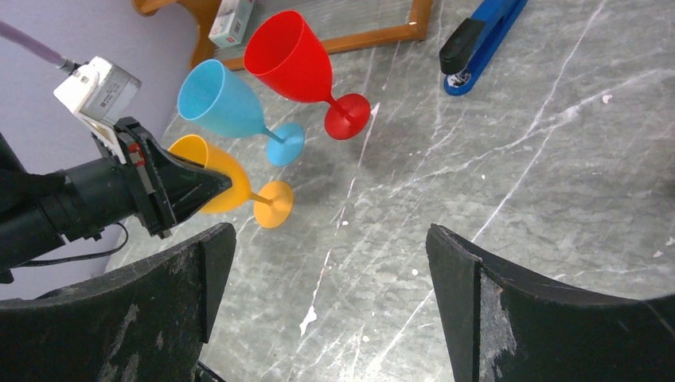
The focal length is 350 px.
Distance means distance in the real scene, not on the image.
Find the distance between the spot at (188, 35) and the spot at (356, 233). Answer: 0.638 m
Tell me if the spot at (530, 198) is nearer to the camera than 0.2 m. Answer: no
Can you tell me whether the spot at (188, 35) or the spot at (246, 343) is closer to the camera? Answer: the spot at (246, 343)
how far apart the spot at (649, 79) and the spot at (315, 282) Answer: 0.422 m
depth from camera for the spot at (315, 282) Answer: 0.448 m
So is the spot at (356, 233) further from the camera than 0.9 m, would you say? Answer: no
How far from the camera would you say the spot at (329, 356) is? Answer: 0.408 m
